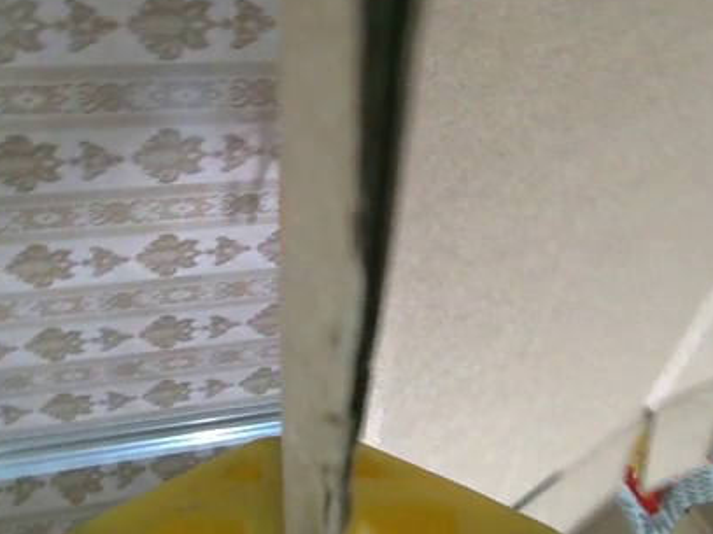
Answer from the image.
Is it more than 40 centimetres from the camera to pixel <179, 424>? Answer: Yep
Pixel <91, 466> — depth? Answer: Roughly 37.4 inches.
